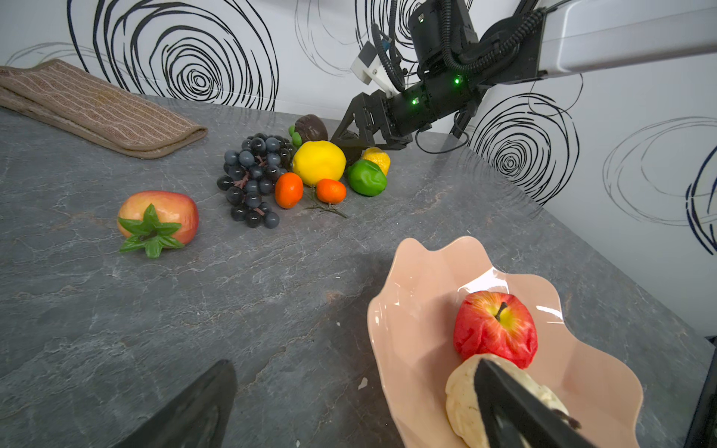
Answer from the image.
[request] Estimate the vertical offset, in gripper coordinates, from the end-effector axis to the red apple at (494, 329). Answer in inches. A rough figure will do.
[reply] down 3 inches
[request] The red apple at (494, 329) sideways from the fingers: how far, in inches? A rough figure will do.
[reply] right 5 inches
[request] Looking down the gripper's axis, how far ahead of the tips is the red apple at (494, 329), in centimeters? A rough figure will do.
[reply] 10 centimeters
